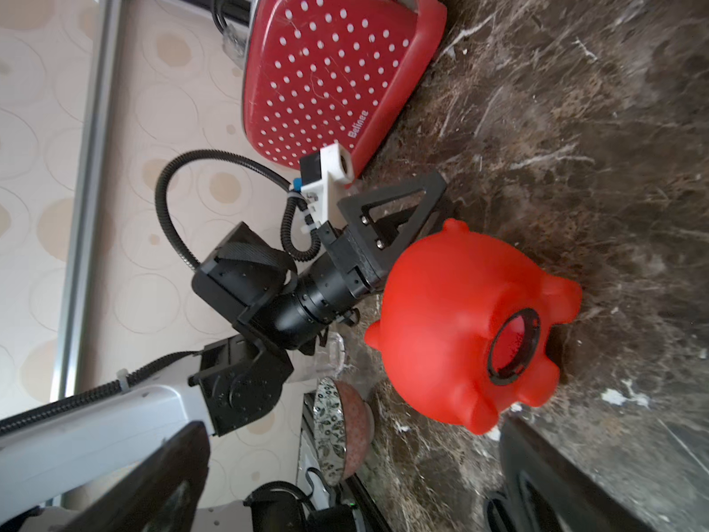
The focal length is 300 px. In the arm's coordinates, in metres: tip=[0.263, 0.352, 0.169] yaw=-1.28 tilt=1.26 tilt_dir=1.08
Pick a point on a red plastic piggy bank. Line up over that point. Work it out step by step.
Red plastic piggy bank: pixel (472, 305)
Going straight down, the gripper lands at: (625, 405)
Offset right in the image ≈ -0.012 m
Offset up in the image ≈ 0.044 m
Image right, in the arm's axes = (cos(yaw), sin(yaw)) = (cos(-1.28), sin(-1.28)) = (0.287, -0.958)
Image up, in the arm's axes = (-sin(yaw), cos(yaw)) = (0.958, 0.287)
Move = offset right × image right + offset up × image up = -0.012 × (0.287, -0.958) + 0.044 × (0.958, 0.287) = (0.039, 0.024) m
Goal = tip + move = (0.263, 0.352) + (0.039, 0.024) = (0.302, 0.376) m
Length of the move = √(0.039² + 0.024²) = 0.046 m
Lined up to begin with (within 0.02 m)? 0.046 ≥ 0.02, so no
